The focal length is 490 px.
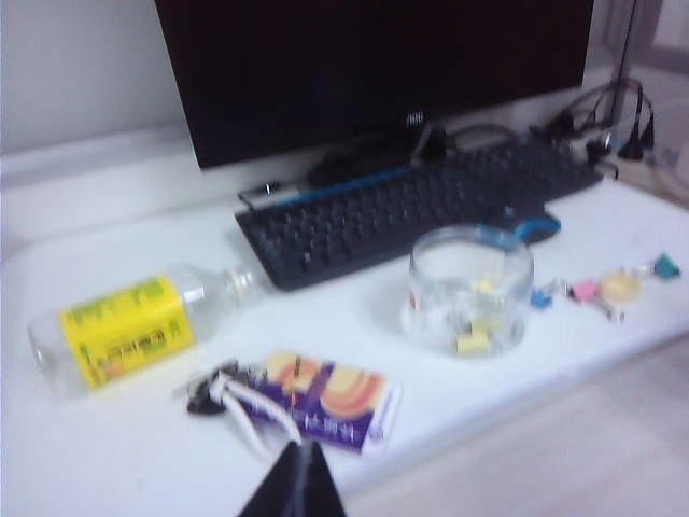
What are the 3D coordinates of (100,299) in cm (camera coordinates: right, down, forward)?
(-20.2, 3.2, 39.2)

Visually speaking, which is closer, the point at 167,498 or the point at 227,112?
the point at 167,498

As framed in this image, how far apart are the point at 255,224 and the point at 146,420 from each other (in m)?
0.245

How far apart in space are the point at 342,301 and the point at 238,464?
184 millimetres

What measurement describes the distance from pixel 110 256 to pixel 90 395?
222 mm

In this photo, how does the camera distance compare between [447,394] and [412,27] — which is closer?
[447,394]

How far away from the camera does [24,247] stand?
59.4 cm

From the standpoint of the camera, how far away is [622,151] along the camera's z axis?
0.760 meters

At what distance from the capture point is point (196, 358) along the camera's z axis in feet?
1.360

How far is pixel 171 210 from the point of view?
65.2 cm

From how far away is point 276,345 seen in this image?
423 millimetres

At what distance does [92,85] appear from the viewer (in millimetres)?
572

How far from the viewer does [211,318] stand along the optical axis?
0.428 metres

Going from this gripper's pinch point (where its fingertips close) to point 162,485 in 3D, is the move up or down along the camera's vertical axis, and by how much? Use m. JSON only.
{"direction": "down", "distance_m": 0.108}

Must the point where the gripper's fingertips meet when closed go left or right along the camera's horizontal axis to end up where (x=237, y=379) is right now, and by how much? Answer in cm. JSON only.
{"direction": "left", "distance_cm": 7.7}

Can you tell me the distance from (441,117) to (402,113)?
0.203ft

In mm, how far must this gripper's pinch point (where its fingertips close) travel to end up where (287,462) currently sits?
8

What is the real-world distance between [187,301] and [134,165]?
289 mm

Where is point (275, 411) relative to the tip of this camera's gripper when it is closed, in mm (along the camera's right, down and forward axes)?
(-44, 66, 239)

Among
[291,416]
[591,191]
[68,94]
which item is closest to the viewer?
[291,416]

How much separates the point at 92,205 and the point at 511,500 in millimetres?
561

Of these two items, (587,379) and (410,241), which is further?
(410,241)

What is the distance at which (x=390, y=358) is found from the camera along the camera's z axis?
0.402m

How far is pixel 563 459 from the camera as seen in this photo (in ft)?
1.252

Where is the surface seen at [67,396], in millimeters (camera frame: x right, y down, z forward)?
(-224, 107, 385)

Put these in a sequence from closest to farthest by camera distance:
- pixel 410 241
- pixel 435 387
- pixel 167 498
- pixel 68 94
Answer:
pixel 167 498, pixel 435 387, pixel 410 241, pixel 68 94

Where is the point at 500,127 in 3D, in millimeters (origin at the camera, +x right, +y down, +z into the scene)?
(237, -214, 794)
